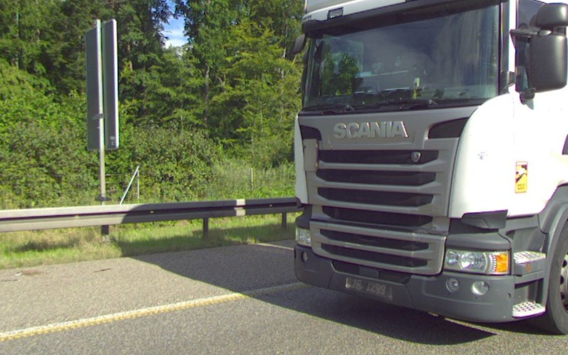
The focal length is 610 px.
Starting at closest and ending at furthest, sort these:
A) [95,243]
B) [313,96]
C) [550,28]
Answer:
[550,28] < [313,96] < [95,243]

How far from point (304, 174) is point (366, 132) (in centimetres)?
92

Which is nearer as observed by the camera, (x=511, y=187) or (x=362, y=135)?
(x=511, y=187)

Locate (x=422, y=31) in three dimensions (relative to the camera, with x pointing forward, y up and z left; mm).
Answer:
(7441, 1712, -1682)

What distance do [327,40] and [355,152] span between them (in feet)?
3.93

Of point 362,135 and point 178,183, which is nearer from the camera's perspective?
point 362,135

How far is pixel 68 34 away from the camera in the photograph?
61629mm

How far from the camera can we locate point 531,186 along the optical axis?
4951 millimetres

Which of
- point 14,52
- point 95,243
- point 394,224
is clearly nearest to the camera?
point 394,224

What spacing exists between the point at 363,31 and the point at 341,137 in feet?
5.70

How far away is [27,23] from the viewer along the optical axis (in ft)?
192

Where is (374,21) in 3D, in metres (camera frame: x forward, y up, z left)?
(6.88, 1.70, -1.01)

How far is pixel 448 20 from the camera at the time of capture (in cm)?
701

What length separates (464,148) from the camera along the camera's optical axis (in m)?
4.85

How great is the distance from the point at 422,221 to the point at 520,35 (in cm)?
165

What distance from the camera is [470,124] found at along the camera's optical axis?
4.71 meters

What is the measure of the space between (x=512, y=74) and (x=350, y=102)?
4.72 feet

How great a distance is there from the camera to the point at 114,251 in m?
9.43

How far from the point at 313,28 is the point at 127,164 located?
49.5 feet

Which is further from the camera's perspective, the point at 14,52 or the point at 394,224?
the point at 14,52

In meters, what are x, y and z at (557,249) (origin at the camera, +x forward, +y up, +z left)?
(5.22, -0.58, -2.28)

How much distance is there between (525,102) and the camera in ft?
16.0

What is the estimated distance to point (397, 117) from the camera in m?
5.26
